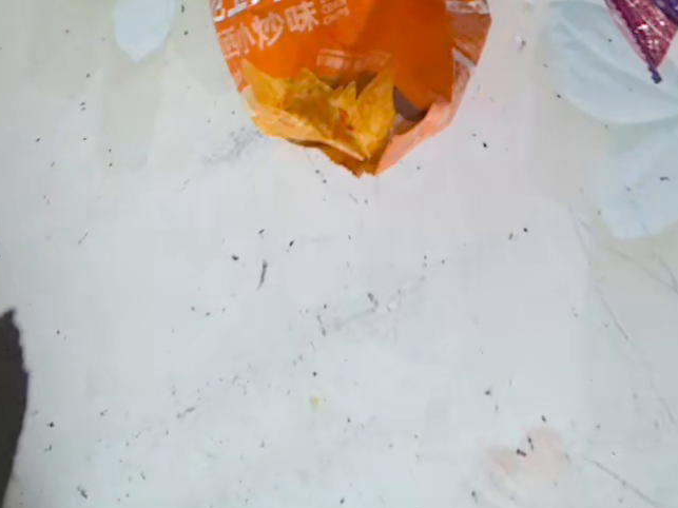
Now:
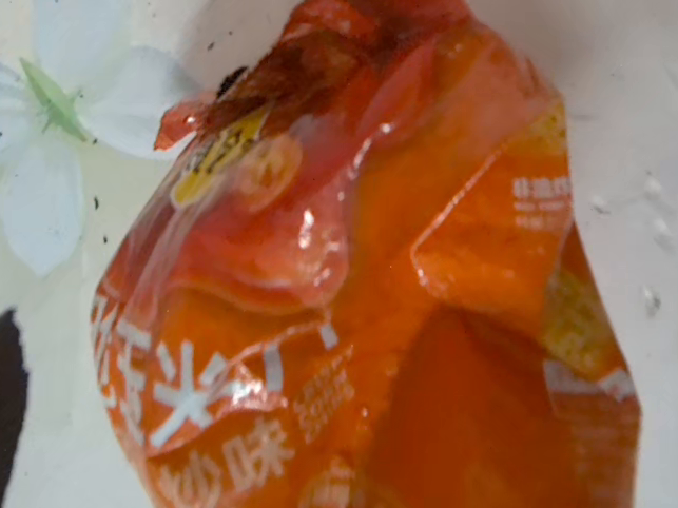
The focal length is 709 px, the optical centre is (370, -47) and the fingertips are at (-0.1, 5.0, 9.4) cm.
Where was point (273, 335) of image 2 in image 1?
out of view
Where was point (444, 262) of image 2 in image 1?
out of view
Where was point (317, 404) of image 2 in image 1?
[330, 5]
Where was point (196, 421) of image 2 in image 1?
out of view
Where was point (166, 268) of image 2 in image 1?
out of view
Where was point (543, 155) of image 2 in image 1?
out of view
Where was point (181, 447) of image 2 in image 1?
[265, 7]
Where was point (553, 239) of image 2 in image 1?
out of view
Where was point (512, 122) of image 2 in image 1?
out of view
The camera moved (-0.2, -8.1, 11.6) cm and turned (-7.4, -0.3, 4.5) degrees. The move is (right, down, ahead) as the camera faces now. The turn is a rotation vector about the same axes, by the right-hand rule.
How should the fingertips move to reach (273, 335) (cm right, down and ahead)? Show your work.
Same point in image 1: out of view, so can't triangulate
Depth by eye: about 10.4 cm
Right of the camera: about -1.4 cm
Down from the camera: about 5.2 cm
From the fingertips = (right, down, depth) - fingertips = (-1.4, 5.2, 10.4) - (-0.1, 5.0, 9.4) = (-1.3, 0.2, 1.0) cm
Would the fingertips close on that exact spot? maybe
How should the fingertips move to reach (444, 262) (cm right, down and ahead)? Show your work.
Same point in image 1: out of view, so can't triangulate
Depth by eye: about 11.2 cm
Right of the camera: about 1.2 cm
Down from the camera: about 4.6 cm
From the fingertips = (right, down, depth) - fingertips = (1.2, 4.6, 11.2) - (-0.1, 5.0, 9.4) = (1.3, -0.4, 1.8) cm
Would the fingertips close on that exact spot? no
